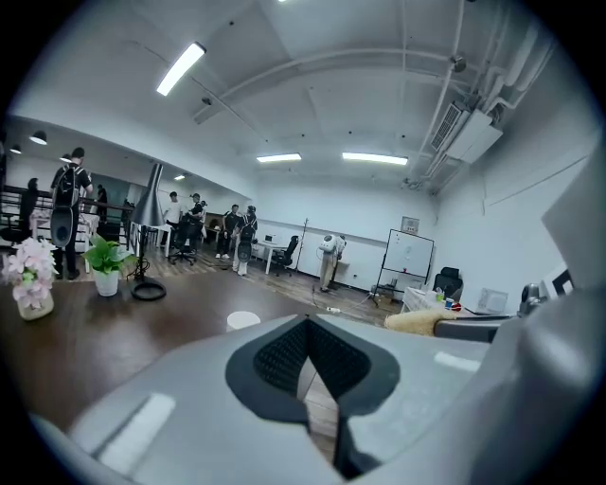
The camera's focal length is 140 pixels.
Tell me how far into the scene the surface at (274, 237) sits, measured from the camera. The depth is 414.7cm.
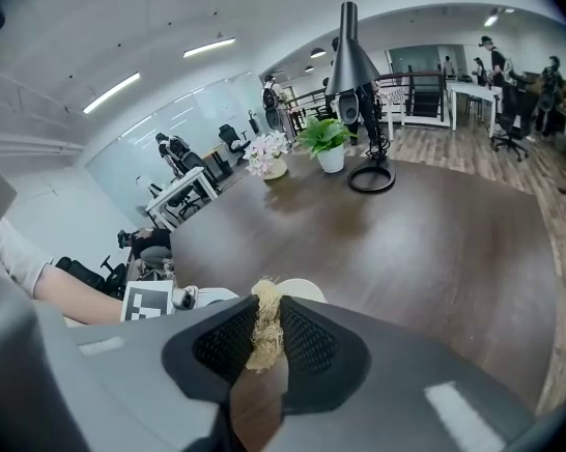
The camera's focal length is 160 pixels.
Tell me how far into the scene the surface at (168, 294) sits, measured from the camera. The depth is 17.0cm.
